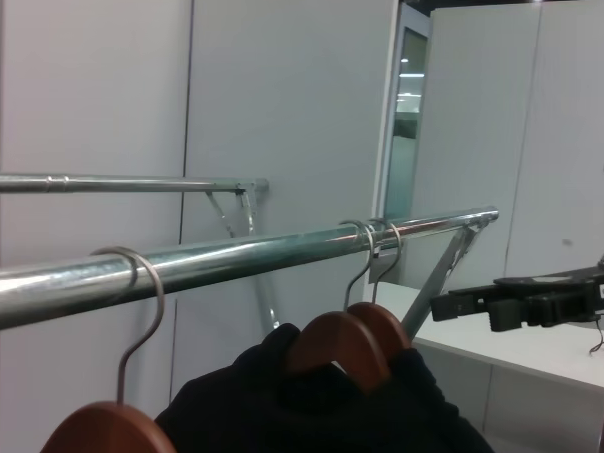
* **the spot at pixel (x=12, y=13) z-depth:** 857 mm.
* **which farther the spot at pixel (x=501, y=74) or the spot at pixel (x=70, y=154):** The spot at pixel (x=501, y=74).
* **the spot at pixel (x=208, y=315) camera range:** 1229 mm.
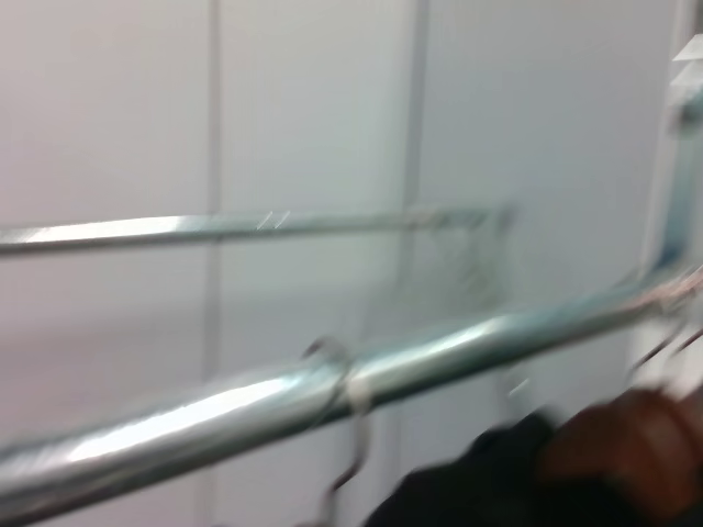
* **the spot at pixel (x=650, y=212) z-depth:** 907 mm.
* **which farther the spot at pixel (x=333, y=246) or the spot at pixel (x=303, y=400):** The spot at pixel (x=333, y=246).
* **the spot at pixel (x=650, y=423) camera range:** 431 mm.
